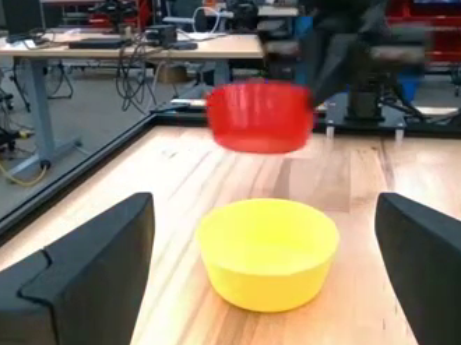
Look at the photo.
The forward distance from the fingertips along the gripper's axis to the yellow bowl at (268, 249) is 25.2 centimetres.
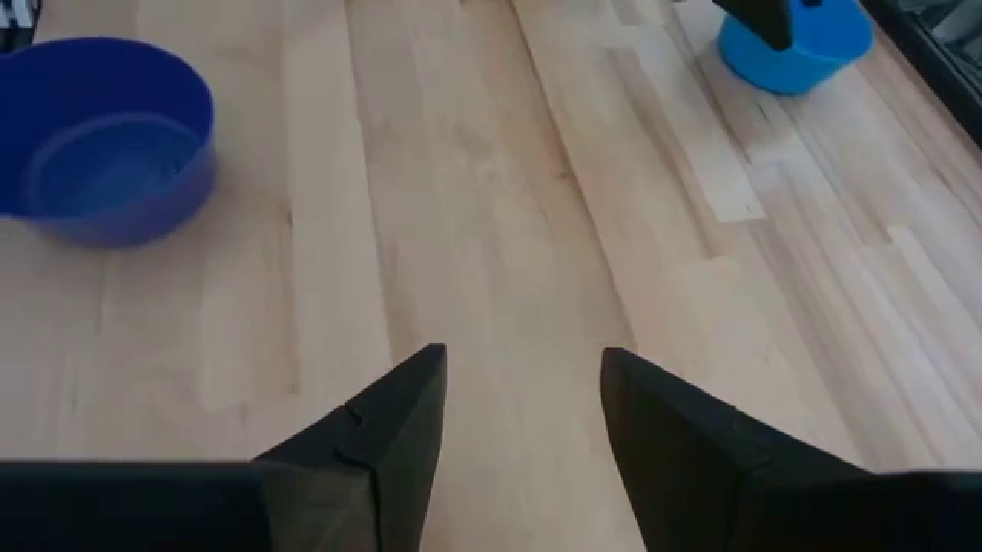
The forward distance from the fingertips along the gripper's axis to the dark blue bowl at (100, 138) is 22.2 centimetres.
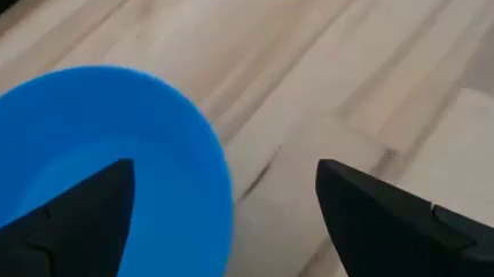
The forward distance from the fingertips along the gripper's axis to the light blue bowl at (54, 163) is 5.8 centimetres.
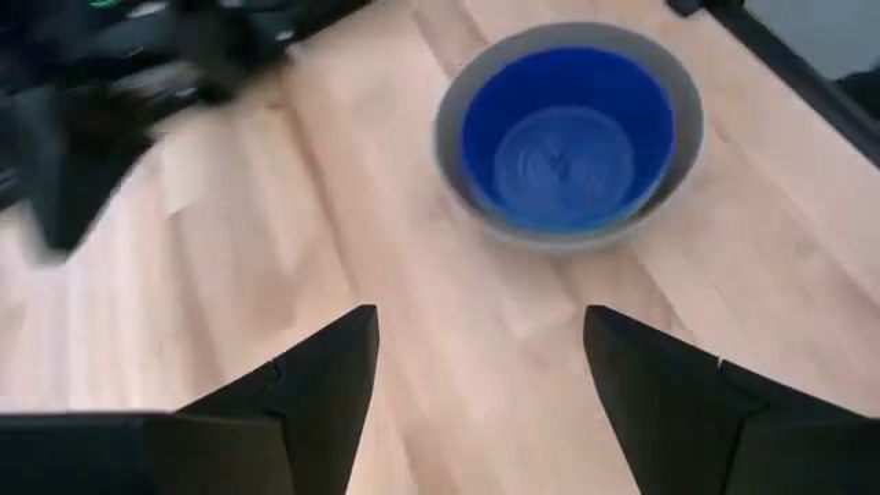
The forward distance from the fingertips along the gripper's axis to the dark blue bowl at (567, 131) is 20.8 centimetres.
